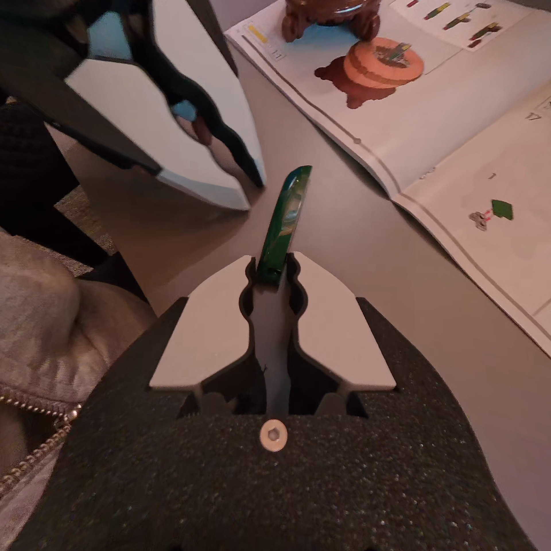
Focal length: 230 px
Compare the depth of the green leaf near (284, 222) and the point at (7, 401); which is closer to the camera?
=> the point at (7, 401)
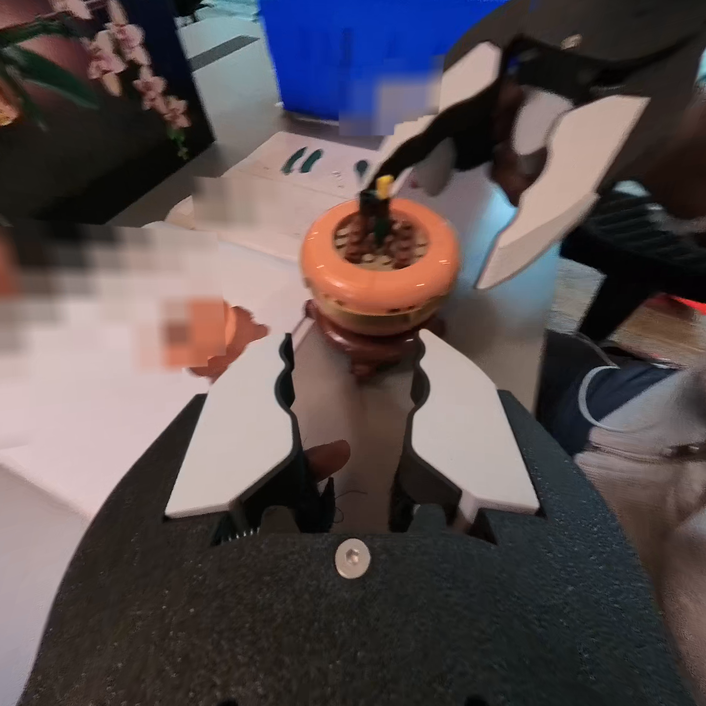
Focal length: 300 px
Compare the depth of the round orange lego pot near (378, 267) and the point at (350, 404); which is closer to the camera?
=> the round orange lego pot near (378, 267)
